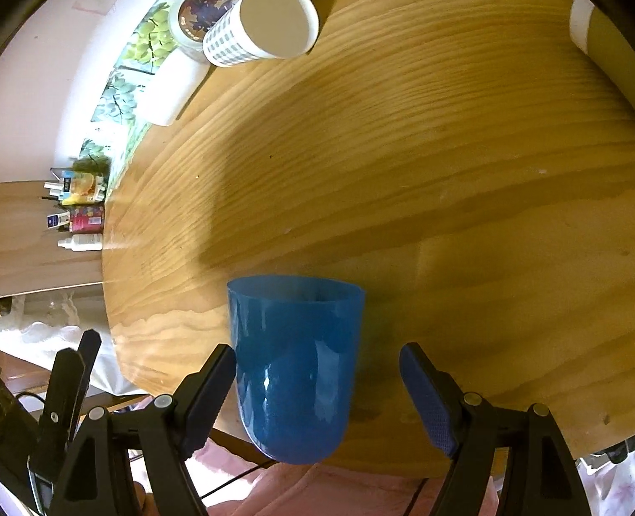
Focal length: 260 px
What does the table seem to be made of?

Wood

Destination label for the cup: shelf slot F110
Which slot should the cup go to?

Slot F110

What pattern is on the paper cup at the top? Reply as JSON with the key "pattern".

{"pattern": "checkered"}

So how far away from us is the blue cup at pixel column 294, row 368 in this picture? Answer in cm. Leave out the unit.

10.2

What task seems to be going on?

Picking up a blue cup

